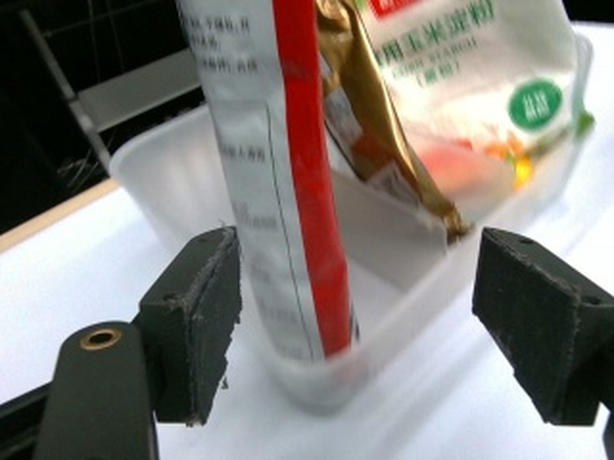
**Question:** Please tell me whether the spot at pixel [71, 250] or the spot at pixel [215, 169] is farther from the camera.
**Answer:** I think the spot at pixel [71, 250].

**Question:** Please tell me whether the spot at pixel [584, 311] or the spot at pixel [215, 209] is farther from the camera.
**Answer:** I think the spot at pixel [215, 209].

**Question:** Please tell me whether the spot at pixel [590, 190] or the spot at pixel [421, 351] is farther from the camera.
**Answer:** I think the spot at pixel [590, 190].

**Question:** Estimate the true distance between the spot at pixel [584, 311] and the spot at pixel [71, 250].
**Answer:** ~323 mm

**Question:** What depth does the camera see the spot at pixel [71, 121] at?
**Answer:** It's 1470 mm away.

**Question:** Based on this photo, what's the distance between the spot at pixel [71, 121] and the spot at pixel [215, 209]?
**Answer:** ~1486 mm

